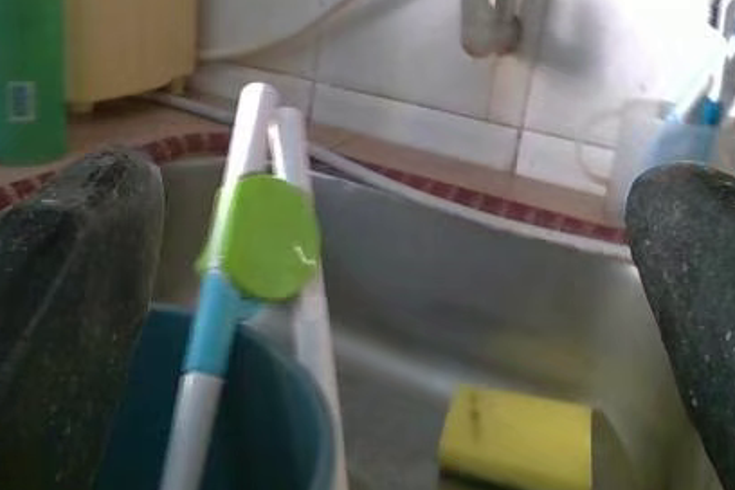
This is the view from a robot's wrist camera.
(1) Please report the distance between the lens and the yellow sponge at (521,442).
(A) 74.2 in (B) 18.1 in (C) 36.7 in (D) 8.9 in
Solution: (B)
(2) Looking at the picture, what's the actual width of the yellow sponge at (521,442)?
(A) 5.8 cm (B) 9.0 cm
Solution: (B)
